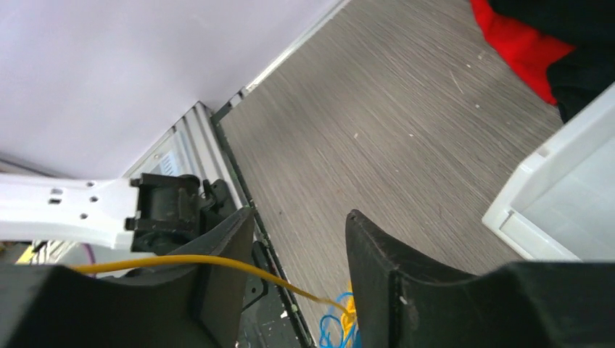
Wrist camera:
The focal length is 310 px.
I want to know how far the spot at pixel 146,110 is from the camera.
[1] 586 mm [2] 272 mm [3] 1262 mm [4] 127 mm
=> 1
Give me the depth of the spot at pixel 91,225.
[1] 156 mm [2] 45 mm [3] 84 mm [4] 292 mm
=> 4
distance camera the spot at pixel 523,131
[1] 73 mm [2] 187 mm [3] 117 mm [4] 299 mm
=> 4
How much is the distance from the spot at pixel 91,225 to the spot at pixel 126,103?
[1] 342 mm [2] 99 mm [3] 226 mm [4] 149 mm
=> 1
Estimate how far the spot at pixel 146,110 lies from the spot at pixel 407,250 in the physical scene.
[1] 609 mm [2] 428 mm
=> 1
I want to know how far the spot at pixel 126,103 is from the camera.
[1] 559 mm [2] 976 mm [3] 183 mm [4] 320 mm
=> 1
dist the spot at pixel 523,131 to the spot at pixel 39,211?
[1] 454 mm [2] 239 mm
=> 1
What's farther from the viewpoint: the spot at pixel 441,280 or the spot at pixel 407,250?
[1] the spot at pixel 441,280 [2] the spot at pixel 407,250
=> 2
